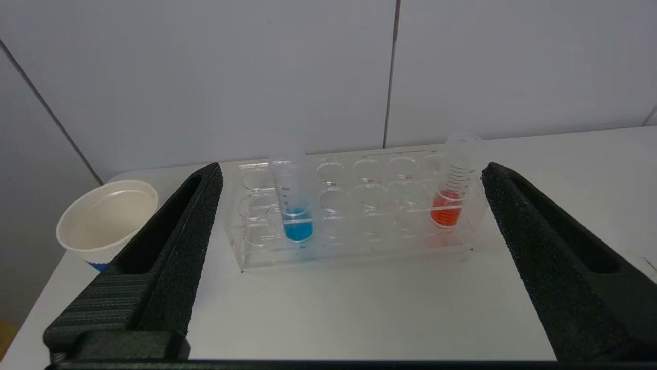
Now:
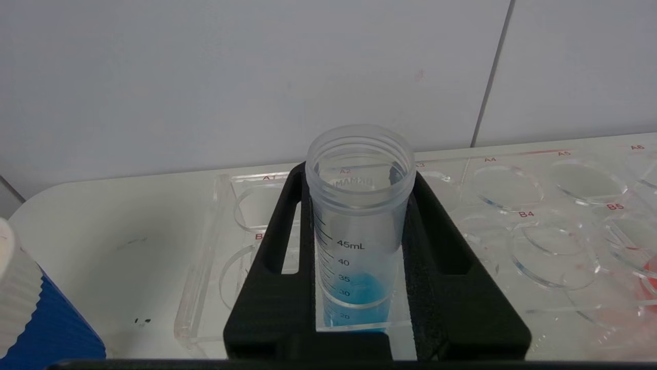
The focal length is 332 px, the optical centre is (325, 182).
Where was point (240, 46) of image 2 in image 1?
[240, 92]
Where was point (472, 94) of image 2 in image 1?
[378, 117]
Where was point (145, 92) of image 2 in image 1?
[183, 116]
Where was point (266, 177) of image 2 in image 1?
[256, 165]
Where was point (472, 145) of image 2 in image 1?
[384, 146]
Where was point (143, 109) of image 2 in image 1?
[181, 126]
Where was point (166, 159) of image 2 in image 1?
[192, 155]
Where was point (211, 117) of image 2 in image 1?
[222, 130]
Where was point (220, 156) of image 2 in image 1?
[226, 153]
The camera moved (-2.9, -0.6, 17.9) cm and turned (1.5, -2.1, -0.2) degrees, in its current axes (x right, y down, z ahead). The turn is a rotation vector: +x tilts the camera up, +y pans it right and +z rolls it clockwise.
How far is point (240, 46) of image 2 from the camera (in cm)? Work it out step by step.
Match in image 1: (240, 92)
Lens distortion: small
Corrected for the turn = (240, 92) rotated by (-1.5, 2.1, 0.2) degrees = (254, 102)
Shift in y = 102 − 46 = 56 px
Pixels from centre = 102 − 182 = -80 px
Depth = (focal length × move down − pixels from centre × move ahead) / shift = (332 × (-0.6) − (-80) × 17.9) / 56 = (-199.2 − (-1432)) / 56 = 1232.8 / 56 = 22.0 cm
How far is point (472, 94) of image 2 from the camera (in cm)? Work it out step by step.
Match in image 1: (378, 117)
Lens distortion: small
Corrected for the turn = (378, 117) rotated by (-1.5, 2.1, 0.2) degrees = (390, 126)
Shift in x = 390 − 472 = -82 px
Pixels from centre = 390 − 325 = 65 px
Depth = (focal length × move right − pixels from centre × move ahead) / shift = (332 × (-2.9) − 65 × 17.9) / (-82) = (-962.8 − 1163.5) / (-82) = -2126.3 / (-82) = 25.9 cm
